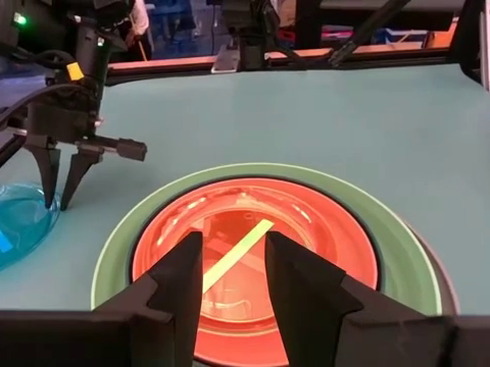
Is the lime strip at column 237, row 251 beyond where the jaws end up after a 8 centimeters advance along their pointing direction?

Yes.

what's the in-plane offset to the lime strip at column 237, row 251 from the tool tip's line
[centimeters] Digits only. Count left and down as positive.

-2.0, 9.7

